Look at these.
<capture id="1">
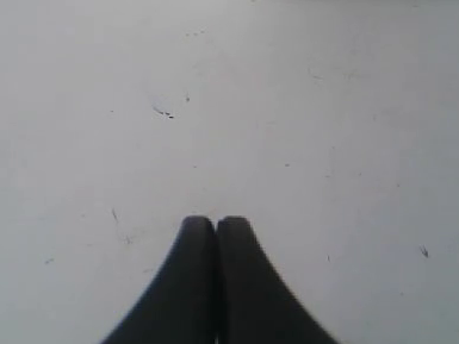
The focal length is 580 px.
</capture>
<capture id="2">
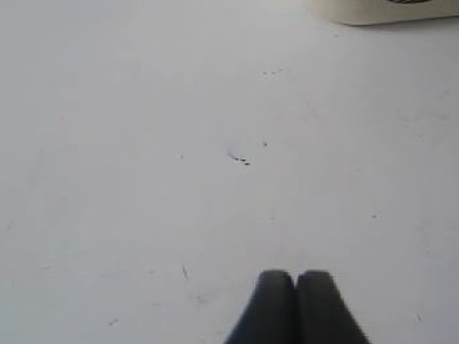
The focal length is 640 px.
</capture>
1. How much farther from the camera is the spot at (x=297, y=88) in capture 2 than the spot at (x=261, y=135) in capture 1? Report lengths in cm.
5.2
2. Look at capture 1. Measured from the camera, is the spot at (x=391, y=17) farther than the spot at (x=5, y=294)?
yep
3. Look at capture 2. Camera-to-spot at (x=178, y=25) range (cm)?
41.8
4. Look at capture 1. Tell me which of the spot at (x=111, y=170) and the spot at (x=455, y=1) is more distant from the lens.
spot at (x=455, y=1)
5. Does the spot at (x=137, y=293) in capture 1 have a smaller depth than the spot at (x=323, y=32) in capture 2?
yep
